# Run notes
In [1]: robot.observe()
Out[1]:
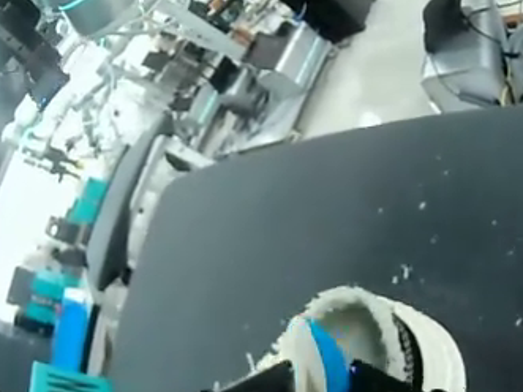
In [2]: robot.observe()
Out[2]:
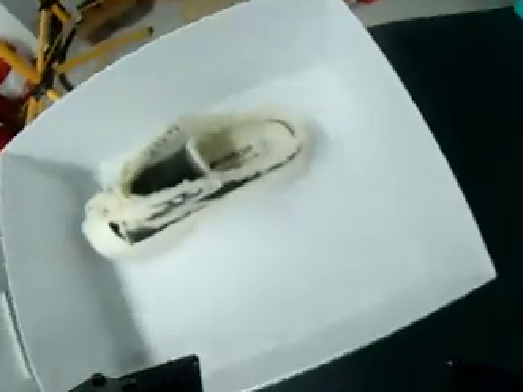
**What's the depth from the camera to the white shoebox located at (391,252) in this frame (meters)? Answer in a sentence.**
It's 0.33 meters away.

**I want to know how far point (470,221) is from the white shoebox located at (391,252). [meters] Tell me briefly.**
Straight line: 0.13 meters.

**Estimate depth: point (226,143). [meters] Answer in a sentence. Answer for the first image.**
I'd say 2.55 meters.

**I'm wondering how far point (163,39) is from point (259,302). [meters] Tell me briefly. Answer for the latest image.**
Straight line: 0.27 meters.

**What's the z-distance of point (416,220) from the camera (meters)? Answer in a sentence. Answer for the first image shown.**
It's about 0.17 meters away.

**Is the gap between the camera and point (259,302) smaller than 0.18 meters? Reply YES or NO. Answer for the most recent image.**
NO

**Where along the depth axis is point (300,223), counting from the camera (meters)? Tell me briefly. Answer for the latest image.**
Estimated at 0.35 meters.

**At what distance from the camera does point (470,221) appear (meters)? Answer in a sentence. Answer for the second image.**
It's about 0.20 meters away.

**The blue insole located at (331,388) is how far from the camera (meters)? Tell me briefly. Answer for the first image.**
About 0.09 meters.

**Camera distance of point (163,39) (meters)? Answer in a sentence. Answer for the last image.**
That's 0.27 meters.

